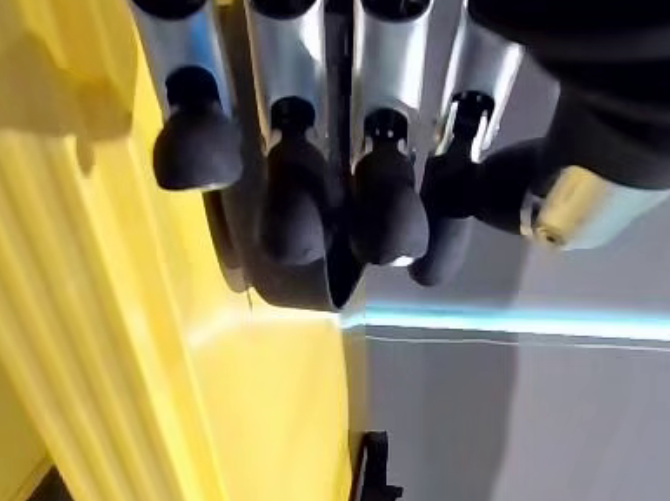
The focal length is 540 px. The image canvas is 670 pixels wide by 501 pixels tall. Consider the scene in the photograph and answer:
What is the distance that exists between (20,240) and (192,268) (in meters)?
0.04

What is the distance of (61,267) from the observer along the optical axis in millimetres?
129

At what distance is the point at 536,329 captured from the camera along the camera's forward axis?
881 millimetres

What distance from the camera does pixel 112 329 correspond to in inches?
5.33

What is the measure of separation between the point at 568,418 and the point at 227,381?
0.90 metres

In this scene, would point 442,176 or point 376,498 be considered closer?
point 442,176

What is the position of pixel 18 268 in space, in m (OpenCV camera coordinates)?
(-0.077, 0.005, 0.131)

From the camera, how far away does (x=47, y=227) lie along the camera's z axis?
124mm

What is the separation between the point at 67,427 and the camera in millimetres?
158

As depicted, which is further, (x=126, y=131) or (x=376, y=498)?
(x=376, y=498)

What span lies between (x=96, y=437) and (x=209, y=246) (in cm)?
6.7

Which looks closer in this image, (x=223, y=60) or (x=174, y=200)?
(x=223, y=60)

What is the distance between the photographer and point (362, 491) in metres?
0.70

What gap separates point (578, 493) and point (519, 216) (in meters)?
1.08

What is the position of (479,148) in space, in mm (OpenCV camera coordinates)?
(31, -22, 119)

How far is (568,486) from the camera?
0.99 metres

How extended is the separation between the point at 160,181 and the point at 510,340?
0.87 m

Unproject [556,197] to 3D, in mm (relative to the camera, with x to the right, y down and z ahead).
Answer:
(37, -9, 92)

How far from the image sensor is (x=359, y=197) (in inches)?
4.51

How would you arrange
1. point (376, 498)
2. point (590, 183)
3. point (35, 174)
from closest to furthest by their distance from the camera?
point (590, 183) → point (35, 174) → point (376, 498)

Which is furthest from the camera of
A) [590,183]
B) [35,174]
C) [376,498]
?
[376,498]

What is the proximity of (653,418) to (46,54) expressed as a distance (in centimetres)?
104.8

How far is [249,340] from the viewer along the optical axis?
21.5cm
